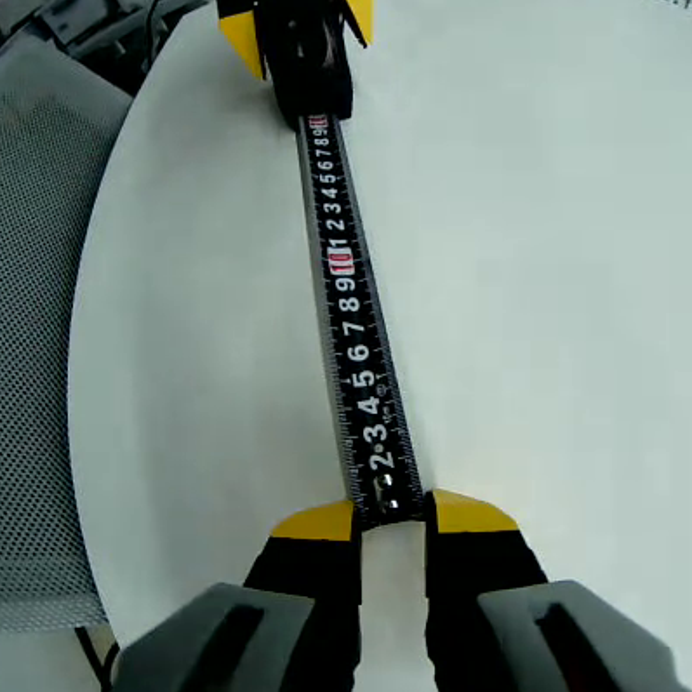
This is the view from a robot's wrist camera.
Q: To grasp the tape measure, what opening width is needed? (in mm) Return JSON.
A: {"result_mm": 23}
